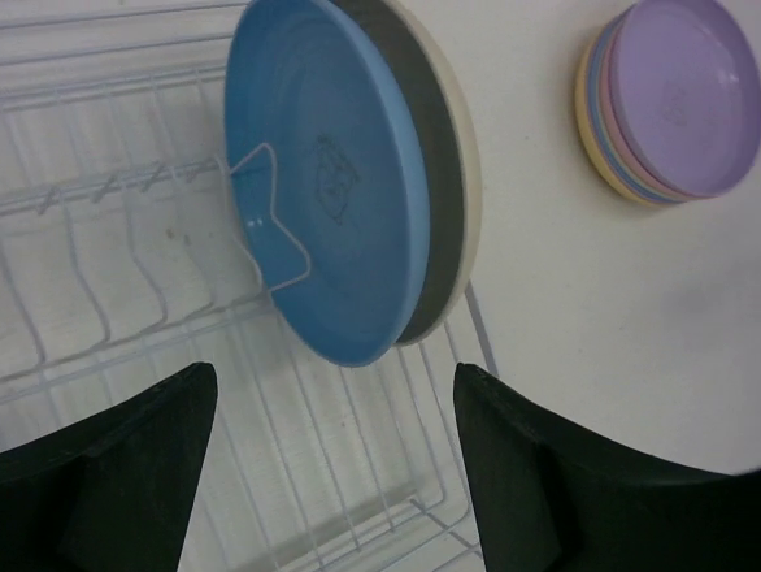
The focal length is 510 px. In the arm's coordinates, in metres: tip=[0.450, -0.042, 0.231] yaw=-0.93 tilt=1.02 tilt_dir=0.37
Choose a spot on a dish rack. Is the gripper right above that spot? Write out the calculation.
Dish rack: pixel (96, 269)
Going straight down, the gripper lands at: (219, 367)
Error right in the picture ≈ -0.080 m
Error up in the picture ≈ 0.065 m
Picture right, in the arm's axes = (cos(yaw), sin(yaw)) = (cos(-0.93), sin(-0.93)) = (0.598, -0.802)
Picture up, in the arm's axes = (-sin(yaw), cos(yaw)) = (0.802, 0.598)
Move = error right × picture right + error up × picture up = -0.080 × (0.598, -0.802) + 0.065 × (0.802, 0.598) = (0.004, 0.103) m
Goal = tip + move = (0.450, -0.042) + (0.004, 0.103) = (0.454, 0.061) m
Distance to move = √(0.004² + 0.103²) = 0.103 m
Lined up (within 0.02 m)? 0.103 ≥ 0.02, so no
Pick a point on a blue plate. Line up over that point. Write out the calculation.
Blue plate: pixel (313, 91)
Going straight down, the gripper lands at: (219, 367)
Error right in the picture ≈ 0.027 m
Error up in the picture ≈ 0.141 m
Picture right, in the arm's axes = (cos(yaw), sin(yaw)) = (cos(-0.93), sin(-0.93)) = (0.598, -0.802)
Picture up, in the arm's axes = (-sin(yaw), cos(yaw)) = (0.802, 0.598)
Move = error right × picture right + error up × picture up = 0.027 × (0.598, -0.802) + 0.141 × (0.802, 0.598) = (0.129, 0.063) m
Goal = tip + move = (0.450, -0.042) + (0.129, 0.063) = (0.579, 0.021) m
Distance to move = √(0.129² + 0.063²) = 0.144 m
Already lined up (within 0.02 m)? 0.144 ≥ 0.02, so no
